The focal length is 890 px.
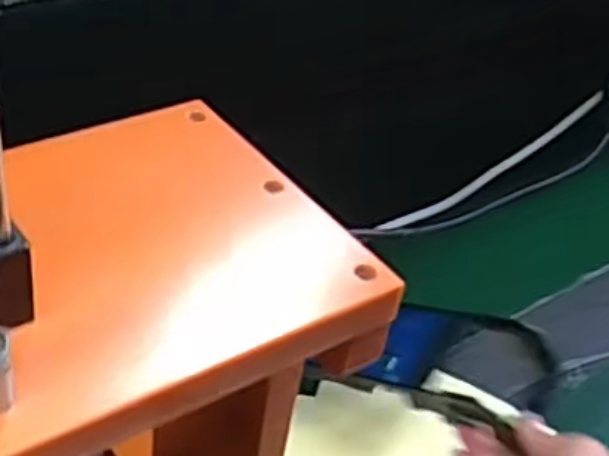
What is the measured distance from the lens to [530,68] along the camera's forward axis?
1348 millimetres

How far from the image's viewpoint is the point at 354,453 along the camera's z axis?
69.6 cm

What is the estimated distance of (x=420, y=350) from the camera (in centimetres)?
65.2

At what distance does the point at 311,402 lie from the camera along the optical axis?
28.06 inches

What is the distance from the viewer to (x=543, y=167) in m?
0.57

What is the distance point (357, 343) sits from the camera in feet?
0.92

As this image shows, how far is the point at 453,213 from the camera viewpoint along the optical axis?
0.57 metres

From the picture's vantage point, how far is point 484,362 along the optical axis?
2.501 feet

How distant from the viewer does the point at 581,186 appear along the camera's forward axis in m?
1.07
